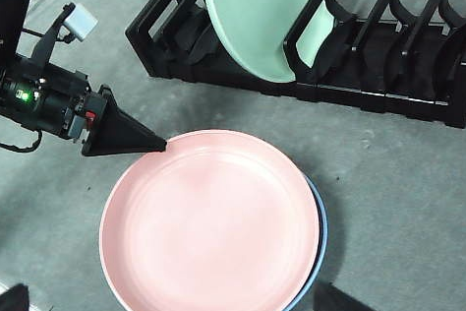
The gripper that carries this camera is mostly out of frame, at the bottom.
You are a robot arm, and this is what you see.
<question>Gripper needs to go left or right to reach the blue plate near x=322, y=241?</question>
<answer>right</answer>
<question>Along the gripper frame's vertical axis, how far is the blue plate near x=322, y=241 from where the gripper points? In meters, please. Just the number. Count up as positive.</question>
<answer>-0.108</answer>
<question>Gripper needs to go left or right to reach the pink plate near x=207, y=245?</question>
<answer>right</answer>
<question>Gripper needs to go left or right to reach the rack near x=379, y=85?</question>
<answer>right</answer>
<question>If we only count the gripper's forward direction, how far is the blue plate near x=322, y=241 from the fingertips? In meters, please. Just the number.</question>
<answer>0.237</answer>
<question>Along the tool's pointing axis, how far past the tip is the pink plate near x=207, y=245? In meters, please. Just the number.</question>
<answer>0.283</answer>
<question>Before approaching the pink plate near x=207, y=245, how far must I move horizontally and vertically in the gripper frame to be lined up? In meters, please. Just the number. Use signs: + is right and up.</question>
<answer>(0.036, -0.137)</answer>
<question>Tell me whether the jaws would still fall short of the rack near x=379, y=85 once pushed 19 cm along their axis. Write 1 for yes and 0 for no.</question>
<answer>1</answer>
